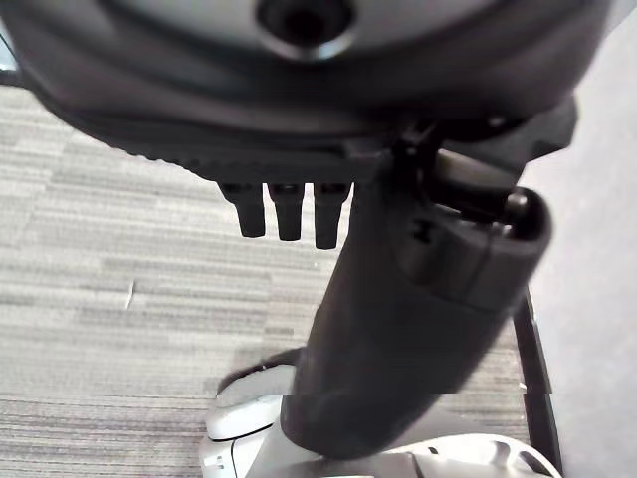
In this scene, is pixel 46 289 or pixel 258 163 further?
pixel 46 289

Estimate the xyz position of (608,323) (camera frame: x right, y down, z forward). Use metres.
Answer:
(0.441, 0.113, 0.473)

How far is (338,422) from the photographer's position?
0.097 meters

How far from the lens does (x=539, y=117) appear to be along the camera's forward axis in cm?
5.2

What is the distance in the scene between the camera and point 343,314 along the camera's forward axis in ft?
0.250

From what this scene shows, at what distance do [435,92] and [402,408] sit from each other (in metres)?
0.069

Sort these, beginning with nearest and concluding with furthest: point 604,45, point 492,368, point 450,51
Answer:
1. point 450,51
2. point 604,45
3. point 492,368

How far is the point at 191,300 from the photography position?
56.6cm

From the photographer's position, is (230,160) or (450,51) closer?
(450,51)

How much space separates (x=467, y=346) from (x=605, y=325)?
0.589 m

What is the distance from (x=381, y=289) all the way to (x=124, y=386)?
586 mm

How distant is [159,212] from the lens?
0.618 m

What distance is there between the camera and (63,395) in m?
0.483

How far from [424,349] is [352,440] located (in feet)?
0.176

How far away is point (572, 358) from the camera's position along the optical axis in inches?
20.78

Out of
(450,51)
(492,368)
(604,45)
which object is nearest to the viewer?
(450,51)

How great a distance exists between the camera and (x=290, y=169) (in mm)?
67

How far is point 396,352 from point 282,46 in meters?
0.062

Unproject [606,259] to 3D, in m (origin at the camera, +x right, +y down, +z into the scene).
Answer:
(0.440, 0.016, 0.477)

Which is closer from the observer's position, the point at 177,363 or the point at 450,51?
the point at 450,51

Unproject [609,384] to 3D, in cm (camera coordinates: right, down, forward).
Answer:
(44.1, 20.6, 47.0)

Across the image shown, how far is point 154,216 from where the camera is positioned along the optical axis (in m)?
0.613
